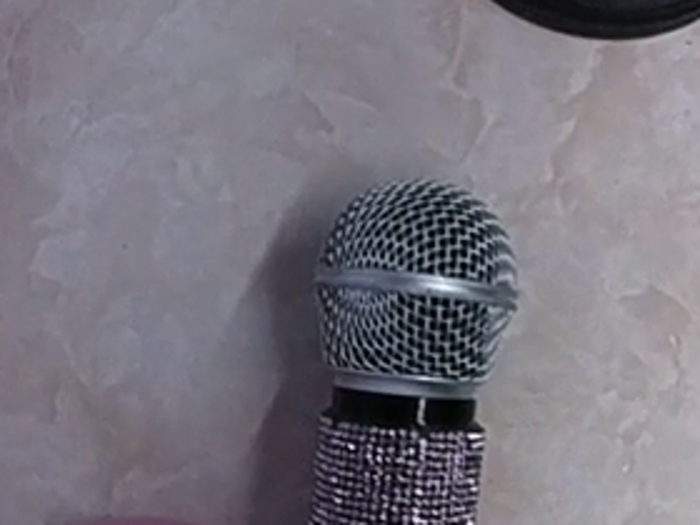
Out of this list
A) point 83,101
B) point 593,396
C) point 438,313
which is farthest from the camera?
point 83,101

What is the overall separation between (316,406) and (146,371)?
1.98 inches

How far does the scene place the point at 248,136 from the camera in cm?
25.6

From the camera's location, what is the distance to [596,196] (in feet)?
0.798

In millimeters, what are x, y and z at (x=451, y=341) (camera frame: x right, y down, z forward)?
(23, 18, 198)

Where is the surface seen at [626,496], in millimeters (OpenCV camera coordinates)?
(75, 65, 230)

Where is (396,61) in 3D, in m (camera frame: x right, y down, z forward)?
(0.013, -0.059, 0.255)

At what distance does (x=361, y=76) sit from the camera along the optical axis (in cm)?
25.5

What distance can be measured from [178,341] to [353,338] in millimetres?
69

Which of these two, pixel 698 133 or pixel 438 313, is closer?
pixel 438 313

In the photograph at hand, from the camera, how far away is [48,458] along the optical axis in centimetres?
24.8

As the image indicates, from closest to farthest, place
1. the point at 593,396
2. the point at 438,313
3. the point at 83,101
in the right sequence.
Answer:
1. the point at 438,313
2. the point at 593,396
3. the point at 83,101

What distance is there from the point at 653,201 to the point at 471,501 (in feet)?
0.331

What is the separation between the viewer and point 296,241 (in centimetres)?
25.0

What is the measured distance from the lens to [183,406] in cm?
24.6

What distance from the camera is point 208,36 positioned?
26.2 centimetres

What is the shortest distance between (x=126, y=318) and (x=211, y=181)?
47mm

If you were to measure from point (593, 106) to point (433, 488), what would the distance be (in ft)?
0.396

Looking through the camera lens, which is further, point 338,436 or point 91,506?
point 91,506

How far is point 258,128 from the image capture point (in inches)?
10.07

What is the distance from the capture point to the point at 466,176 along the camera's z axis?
0.248m

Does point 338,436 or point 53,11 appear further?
point 53,11
